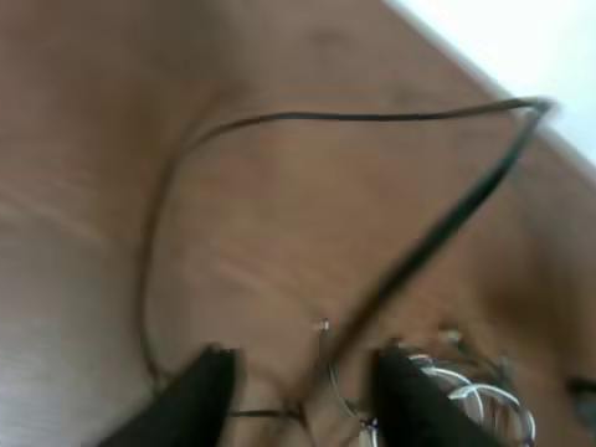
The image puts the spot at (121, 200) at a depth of 292 mm.
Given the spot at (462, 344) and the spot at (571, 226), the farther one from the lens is the spot at (571, 226).
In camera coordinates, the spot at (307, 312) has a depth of 362 mm.
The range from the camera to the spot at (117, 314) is 286 mm.
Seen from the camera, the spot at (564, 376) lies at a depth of 555 mm.
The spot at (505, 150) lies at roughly 522 mm from the camera.
